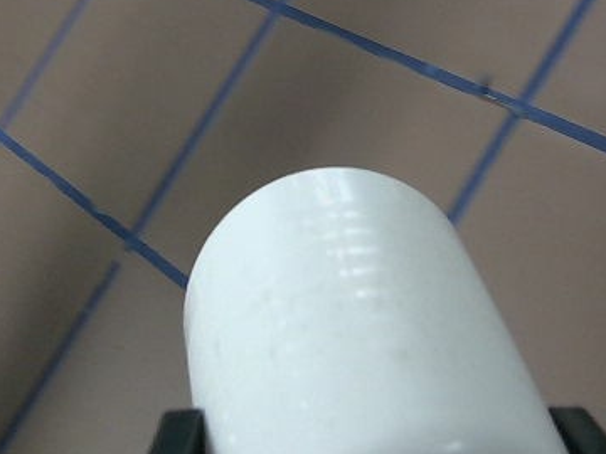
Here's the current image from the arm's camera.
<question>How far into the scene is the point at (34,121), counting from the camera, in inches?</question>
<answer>30.9 in.</answer>
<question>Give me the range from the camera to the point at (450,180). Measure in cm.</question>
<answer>54.6 cm.</answer>
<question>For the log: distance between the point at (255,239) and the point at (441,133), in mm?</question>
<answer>413 mm.</answer>
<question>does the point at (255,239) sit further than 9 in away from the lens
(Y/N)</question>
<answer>N.</answer>
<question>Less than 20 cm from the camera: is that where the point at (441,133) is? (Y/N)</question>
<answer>N.</answer>
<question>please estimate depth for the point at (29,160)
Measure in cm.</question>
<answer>77.0 cm.</answer>
